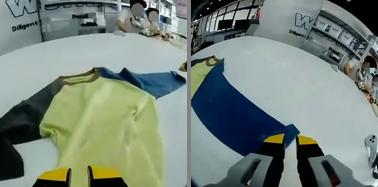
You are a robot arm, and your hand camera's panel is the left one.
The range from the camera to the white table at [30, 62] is 57.5 cm.
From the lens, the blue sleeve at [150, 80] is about 41.1 cm away.
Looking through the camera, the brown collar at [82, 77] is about 41.1 cm away.
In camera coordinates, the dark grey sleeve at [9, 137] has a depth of 20.3 cm.
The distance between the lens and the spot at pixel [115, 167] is 17.5 cm.
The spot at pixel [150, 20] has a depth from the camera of 172.4 cm.
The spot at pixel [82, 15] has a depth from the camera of 256.2 cm.
